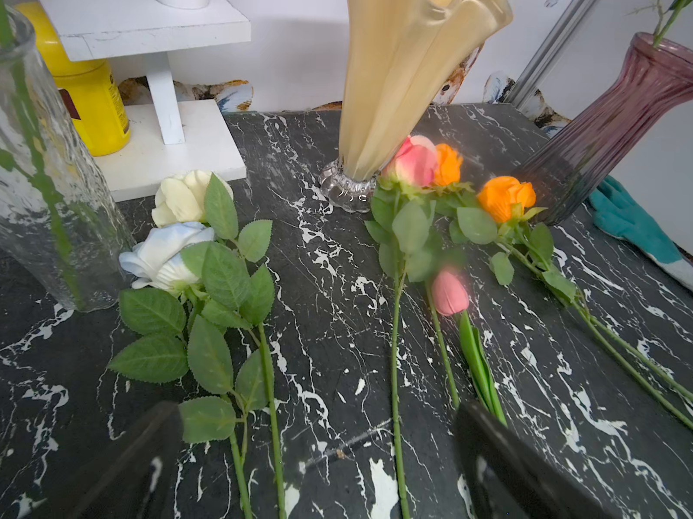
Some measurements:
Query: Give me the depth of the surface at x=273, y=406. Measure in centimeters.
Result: Depth: 24.1 cm.
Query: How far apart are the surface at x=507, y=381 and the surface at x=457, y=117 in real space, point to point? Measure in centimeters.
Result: It's about 49.5 cm.
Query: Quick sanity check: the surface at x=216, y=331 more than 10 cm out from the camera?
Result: Yes
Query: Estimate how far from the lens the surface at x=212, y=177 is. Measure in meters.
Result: The surface at x=212, y=177 sits about 0.269 m away.
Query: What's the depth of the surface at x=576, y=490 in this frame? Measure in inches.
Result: I'd say 2.7 in.
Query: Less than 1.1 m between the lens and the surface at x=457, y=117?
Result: Yes
